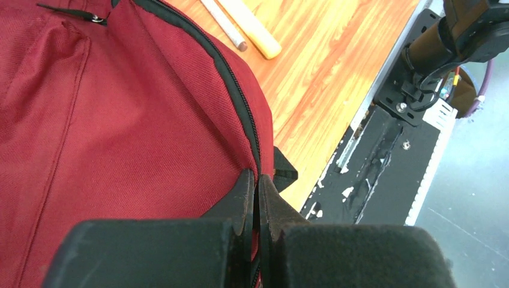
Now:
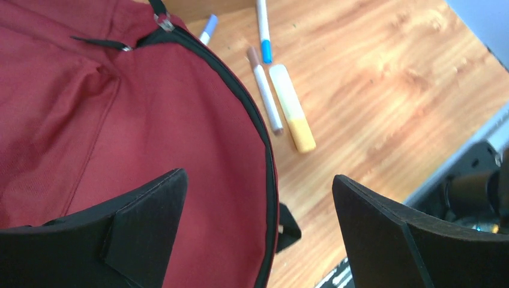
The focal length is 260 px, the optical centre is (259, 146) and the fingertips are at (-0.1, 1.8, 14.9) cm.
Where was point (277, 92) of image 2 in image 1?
[228, 11]
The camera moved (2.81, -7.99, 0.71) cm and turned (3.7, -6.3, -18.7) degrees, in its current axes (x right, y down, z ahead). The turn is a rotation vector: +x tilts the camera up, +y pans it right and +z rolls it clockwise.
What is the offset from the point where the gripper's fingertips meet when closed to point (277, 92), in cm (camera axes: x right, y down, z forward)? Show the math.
Match in image 1: (228, 11)
Lens distortion: small
Without the rotation = (228, 11) rotated by (-3.7, 6.3, 18.7) degrees = (298, 33)
Disparity in y = 33 − 92 = -59 px
Pixels from centre = 33 − 146 = -113 px
Depth = (focal length × move down − pixels from centre × move ahead) ÷ disparity = (260 × (-7.99) − (-113) × 0.71) ÷ (-59) = (-2077.4 − (-80.23)) ÷ (-59) = -1997.17 ÷ (-59) = 33.9 cm
Right of the camera ≈ 2.4 cm
Down from the camera ≈ -7.2 cm
From the fingertips = (right, down, depth) − fingertips = (2.4, -7.2, 33.9) − (-0.1, 1.8, 14.9) = (2.5, -9.0, 19.0) cm
If I closed now, would that point be between the fingertips? no
